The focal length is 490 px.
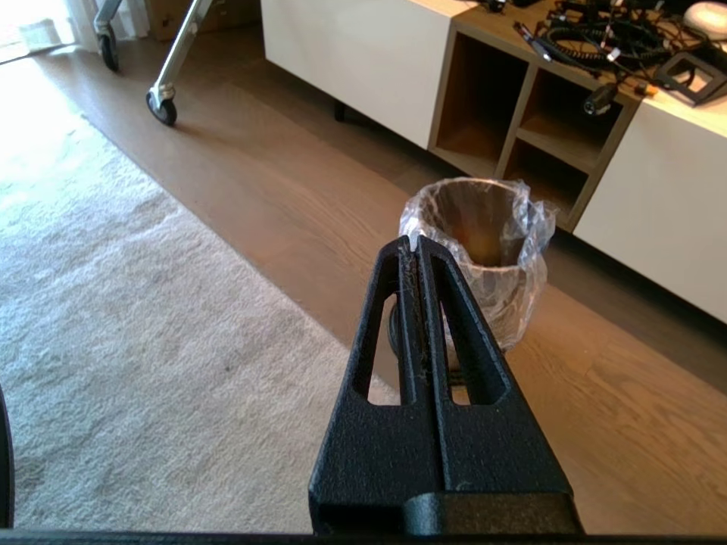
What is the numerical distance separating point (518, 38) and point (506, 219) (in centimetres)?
35.5

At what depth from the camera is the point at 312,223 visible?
3.724 ft

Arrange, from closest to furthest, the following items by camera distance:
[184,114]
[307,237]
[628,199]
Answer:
[628,199] → [307,237] → [184,114]

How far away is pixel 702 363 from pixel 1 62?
2031 mm

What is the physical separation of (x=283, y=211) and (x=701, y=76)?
0.834m

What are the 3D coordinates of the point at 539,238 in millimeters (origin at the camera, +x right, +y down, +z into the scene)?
(250, -48, 697)

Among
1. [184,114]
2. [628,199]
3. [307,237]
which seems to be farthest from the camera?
[184,114]

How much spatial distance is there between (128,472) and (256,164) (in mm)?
779

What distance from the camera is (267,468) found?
30.26 inches

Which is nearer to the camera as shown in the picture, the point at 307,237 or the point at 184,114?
the point at 307,237

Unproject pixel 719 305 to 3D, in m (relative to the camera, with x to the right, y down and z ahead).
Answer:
(0.624, 0.058, 0.848)

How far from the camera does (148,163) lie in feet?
4.093

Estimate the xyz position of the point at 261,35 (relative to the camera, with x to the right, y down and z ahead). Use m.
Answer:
(-0.360, -0.840, 1.763)

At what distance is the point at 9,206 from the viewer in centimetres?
112.6

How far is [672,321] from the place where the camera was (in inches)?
39.12

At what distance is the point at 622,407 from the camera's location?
867 millimetres

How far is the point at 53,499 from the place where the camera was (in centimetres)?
72.7

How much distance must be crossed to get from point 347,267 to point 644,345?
61.4 cm

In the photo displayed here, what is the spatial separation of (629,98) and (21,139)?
140.0 cm

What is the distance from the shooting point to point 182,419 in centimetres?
81.4

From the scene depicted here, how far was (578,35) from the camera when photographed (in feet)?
2.828

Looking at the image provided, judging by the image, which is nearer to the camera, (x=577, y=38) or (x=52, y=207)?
(x=577, y=38)

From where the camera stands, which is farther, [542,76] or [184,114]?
[184,114]
